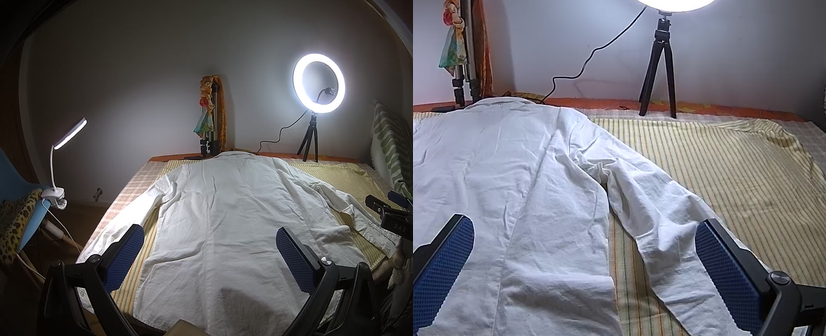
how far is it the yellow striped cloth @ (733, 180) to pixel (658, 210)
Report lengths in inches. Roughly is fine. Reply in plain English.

As the crow flies, the yellow striped cloth @ (733, 180) to pixel (658, 210) is 6 inches.

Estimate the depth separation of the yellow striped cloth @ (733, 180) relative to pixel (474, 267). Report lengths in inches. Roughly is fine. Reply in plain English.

The front-to-back separation from pixel (474, 267) back to the yellow striped cloth @ (733, 180) is 6 inches.

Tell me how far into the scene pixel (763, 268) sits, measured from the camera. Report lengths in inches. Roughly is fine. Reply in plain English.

The range from the camera to pixel (763, 268) is 3 inches.

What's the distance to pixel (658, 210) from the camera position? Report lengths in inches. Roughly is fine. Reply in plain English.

The camera is separated from pixel (658, 210) by 12 inches.

